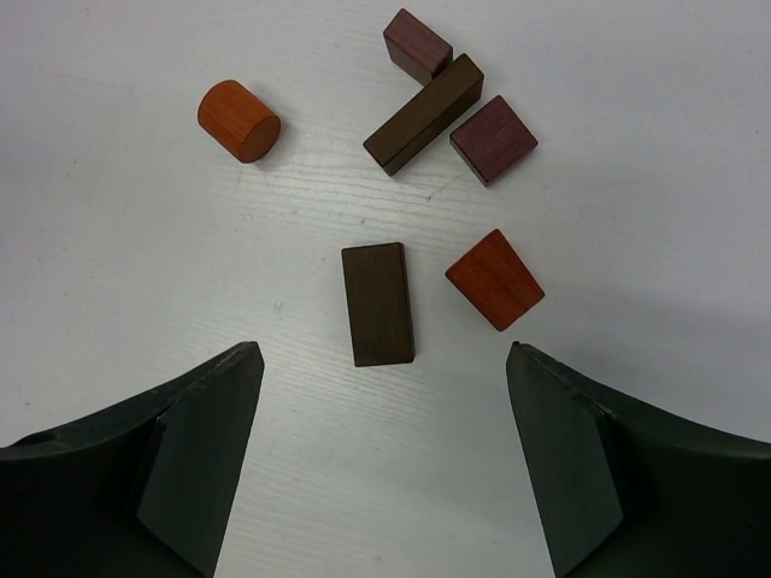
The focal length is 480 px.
The dark brown block at pixel 374,270 has a width of 29mm.
Measured along its longest side, the dark brown block at pixel 374,270 is about 58mm.
